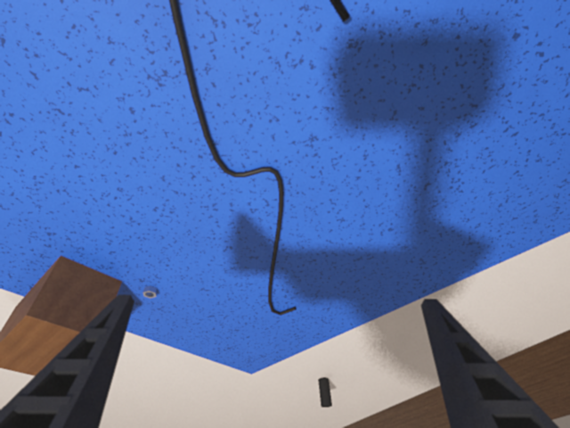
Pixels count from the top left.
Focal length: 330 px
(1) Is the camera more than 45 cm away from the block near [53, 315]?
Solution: no
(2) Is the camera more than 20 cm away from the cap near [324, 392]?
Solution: yes
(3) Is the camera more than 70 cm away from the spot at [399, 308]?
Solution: no
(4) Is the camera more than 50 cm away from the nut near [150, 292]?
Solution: no
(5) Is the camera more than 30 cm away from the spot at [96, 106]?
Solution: no
